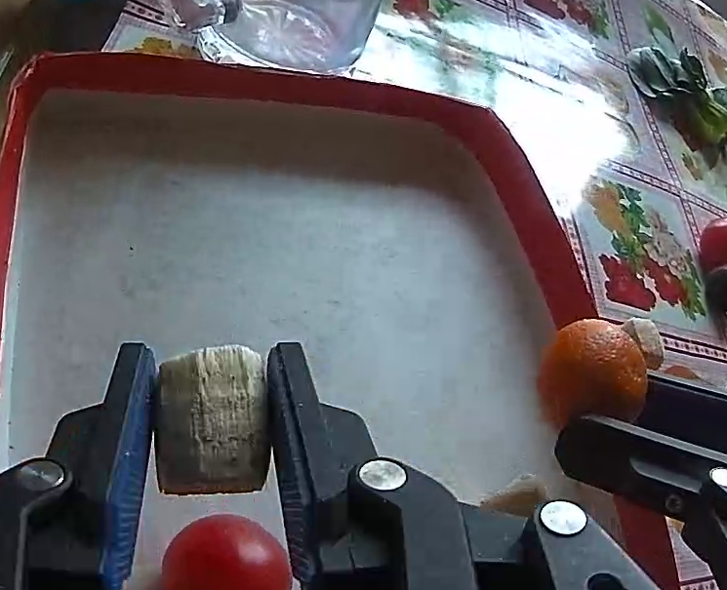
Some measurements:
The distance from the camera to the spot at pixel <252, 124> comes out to 22.8 cm.
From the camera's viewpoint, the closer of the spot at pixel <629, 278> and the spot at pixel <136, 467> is the spot at pixel <136, 467>.
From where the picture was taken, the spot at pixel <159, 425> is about 10.8 cm away.
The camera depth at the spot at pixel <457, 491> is 19.0 cm.
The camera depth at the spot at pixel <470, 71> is 33.8 cm.
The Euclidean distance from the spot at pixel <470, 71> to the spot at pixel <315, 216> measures 17.3 cm.
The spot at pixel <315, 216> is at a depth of 22.5 cm.
